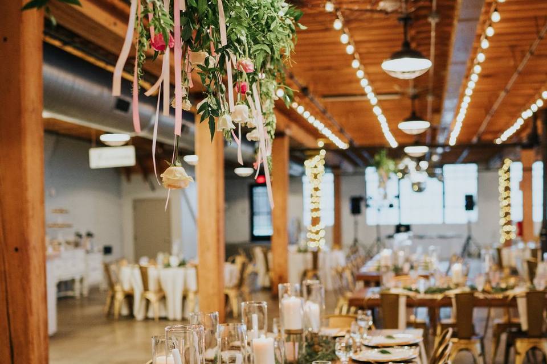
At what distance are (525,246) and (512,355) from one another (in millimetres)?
7864

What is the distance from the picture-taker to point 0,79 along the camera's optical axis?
3.68m

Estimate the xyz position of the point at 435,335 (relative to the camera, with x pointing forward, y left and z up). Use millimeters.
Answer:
(7445, -1897, -1797)

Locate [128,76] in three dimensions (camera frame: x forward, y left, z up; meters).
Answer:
(7.43, 1.69, 1.23)

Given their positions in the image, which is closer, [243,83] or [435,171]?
[243,83]

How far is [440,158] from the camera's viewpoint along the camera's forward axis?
22406mm

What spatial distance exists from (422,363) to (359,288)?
400cm

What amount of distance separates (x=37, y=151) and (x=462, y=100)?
8.31 metres

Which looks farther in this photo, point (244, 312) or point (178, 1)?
point (244, 312)

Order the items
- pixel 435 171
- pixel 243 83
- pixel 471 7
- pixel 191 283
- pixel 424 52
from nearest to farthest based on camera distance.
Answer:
1. pixel 243 83
2. pixel 471 7
3. pixel 424 52
4. pixel 191 283
5. pixel 435 171

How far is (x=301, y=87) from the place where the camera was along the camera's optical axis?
351 inches

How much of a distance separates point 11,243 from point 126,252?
49.2 ft

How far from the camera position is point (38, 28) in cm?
383

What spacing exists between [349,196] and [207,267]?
17.1 metres

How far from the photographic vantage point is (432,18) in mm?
5953

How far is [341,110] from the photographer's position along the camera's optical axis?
11914mm

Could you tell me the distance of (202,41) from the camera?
2131 millimetres

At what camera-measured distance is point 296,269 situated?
13.5 metres

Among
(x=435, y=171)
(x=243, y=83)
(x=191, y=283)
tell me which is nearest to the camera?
(x=243, y=83)

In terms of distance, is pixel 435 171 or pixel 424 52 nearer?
pixel 424 52

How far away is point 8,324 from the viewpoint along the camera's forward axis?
3.69m

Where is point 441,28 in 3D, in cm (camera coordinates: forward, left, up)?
(702, -185, 169)

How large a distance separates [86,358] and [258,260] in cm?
704
